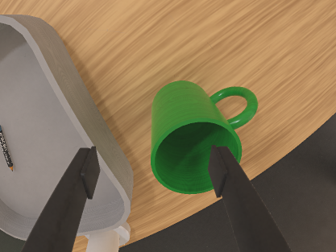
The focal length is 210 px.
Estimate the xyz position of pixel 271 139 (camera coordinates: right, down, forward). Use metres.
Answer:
(0.155, 0.021, 0.283)

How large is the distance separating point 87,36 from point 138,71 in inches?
2.84

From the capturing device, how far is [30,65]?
0.687 ft

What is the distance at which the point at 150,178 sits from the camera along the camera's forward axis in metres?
0.298

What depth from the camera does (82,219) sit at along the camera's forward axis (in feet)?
0.971

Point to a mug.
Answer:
(194,138)

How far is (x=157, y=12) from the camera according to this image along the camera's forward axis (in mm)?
200

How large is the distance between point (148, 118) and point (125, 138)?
0.042 meters

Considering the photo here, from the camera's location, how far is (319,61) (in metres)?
0.233

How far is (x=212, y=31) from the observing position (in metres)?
0.213

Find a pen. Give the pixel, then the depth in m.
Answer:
(4, 146), 0.249 m

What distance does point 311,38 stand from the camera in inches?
8.58

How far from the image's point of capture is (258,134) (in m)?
0.277

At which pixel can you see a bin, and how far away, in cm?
(28, 122), 24.3 cm

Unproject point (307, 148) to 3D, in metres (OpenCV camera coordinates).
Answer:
(0.904, 0.153, 1.137)
